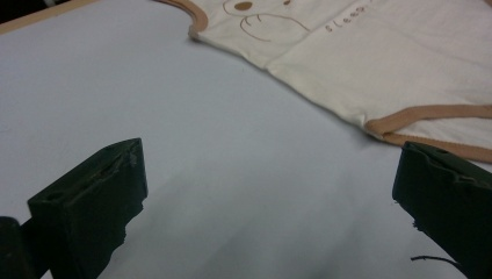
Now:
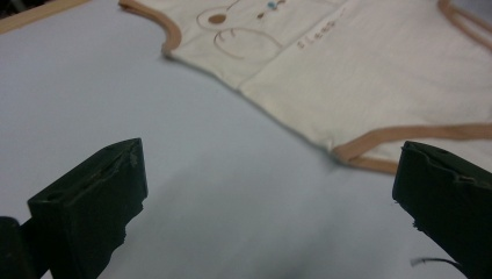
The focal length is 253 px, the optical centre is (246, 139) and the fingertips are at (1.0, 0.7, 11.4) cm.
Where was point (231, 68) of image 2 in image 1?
[258, 49]
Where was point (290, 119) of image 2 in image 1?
[319, 96]
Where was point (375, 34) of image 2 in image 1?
[408, 18]
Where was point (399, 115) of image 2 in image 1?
[438, 94]
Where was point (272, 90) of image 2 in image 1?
[299, 69]
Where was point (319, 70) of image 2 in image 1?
[349, 51]
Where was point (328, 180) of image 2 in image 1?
[359, 160]
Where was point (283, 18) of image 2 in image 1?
[310, 4]
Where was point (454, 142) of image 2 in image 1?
out of view
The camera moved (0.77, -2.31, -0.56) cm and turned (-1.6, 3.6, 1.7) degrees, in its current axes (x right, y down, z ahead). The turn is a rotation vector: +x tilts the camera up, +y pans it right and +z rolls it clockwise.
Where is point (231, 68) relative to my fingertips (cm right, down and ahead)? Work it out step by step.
Match in image 1: (258, 49)
Lens distortion: small
With the camera's turn undone = (258, 49) rotated by (1.6, -3.6, -1.7) degrees = (239, 41)
Parallax in y = 41 - 68 = -27 px
Pixels from centre = 41 - 139 = -98 px
Depth = (focal length * move down - pixels from centre * move ahead) / parallax = (253 * (-2.31) - (-98) * (-0.56)) / (-27) = (-584.43 - 54.88) / (-27) = -639.31 / (-27) = 23.7 cm
Right of the camera = (x - centre x) * depth / focal length = (231 - 246) * 23.7 / 253 = -1.4 cm
Down from the camera = (y - centre y) * depth / focal length = (68 - 139) * 23.7 / 253 = -6.7 cm
Offset = (right, down, depth) - fingertips = (-1.4, -6.7, 23.7) - (1.0, 0.7, 11.4) = (-2.4, -7.4, 12.3) cm
Between the fingers? no
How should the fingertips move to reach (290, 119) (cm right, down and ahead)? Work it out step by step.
Match in image 1: (319, 96)
Lens distortion: small
With the camera's turn undone = (319, 96) rotated by (1.6, -3.6, -1.7) degrees = (301, 88)
Parallax in y = 88 - 119 = -31 px
Pixels from centre = 88 - 139 = -51 px
Depth = (focal length * move down - pixels from centre * move ahead) / parallax = (253 * (-2.31) - (-51) * (-0.56)) / (-31) = (-584.43 - 28.56) / (-31) = -612.99 / (-31) = 19.8 cm
Right of the camera = (x - centre x) * depth / focal length = (290 - 246) * 19.8 / 253 = 3.4 cm
Down from the camera = (y - centre y) * depth / focal length = (119 - 139) * 19.8 / 253 = -1.6 cm
Offset = (right, down, depth) - fingertips = (3.4, -1.6, 19.8) - (1.0, 0.7, 11.4) = (2.4, -2.3, 8.4) cm
Between the fingers? no
